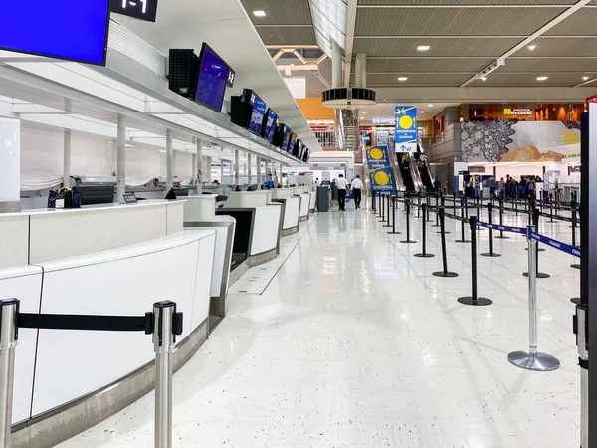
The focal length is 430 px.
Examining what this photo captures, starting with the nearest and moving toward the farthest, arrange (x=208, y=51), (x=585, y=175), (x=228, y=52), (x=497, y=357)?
(x=585, y=175) < (x=497, y=357) < (x=208, y=51) < (x=228, y=52)

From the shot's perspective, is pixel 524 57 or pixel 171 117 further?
pixel 524 57

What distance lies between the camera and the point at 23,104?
657 centimetres

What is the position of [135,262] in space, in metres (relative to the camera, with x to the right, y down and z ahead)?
(-0.89, 0.21, 2.35)

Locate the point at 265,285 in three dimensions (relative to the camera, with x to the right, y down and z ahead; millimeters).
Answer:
(-419, 770, 5426)

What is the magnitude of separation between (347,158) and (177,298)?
24.1m

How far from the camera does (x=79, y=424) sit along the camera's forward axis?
212 cm

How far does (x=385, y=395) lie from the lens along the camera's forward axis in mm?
2521

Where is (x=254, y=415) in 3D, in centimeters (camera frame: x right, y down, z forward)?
(-24, 103, 232)

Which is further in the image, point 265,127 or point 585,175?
point 265,127

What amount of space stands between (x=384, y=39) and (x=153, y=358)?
1400cm

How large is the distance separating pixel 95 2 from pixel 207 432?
2748 mm

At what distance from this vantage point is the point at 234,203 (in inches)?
266

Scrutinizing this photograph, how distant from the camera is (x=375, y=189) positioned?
18891 millimetres

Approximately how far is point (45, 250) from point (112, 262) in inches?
12.0

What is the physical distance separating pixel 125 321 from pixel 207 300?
2.16 m

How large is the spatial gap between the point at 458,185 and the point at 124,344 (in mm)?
25063

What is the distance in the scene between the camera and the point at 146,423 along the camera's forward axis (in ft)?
7.32

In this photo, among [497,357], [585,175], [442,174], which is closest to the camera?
[585,175]

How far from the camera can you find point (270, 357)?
312cm

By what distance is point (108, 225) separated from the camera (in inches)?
97.7

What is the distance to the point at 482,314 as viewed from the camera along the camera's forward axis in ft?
13.4

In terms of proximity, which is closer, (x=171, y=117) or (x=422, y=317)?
(x=422, y=317)
